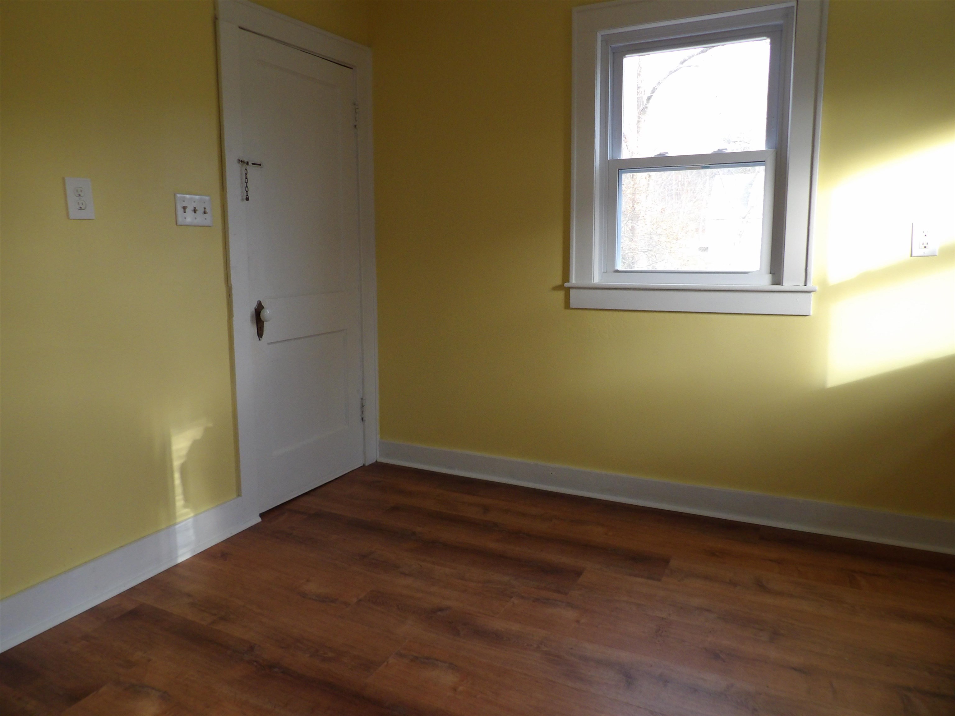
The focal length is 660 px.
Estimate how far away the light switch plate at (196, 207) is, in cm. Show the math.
Edge pixels: (175, 209), (211, 209)
Real size: about 13.3 cm
Size in pixels = 211 - 175 = 36 px
Distance = focal length * real size / size in pixels = 660 * 13.3 / 36 = 243.8 cm
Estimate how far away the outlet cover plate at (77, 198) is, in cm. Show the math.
Edge pixels: (77, 177), (81, 219)
Real size: about 13.1 cm
Size in pixels = sqrt((81 - 77)^2 + (219 - 177)^2) = 42 px
Distance = focal length * real size / size in pixels = 660 * 13.1 / 42 = 205.9 cm
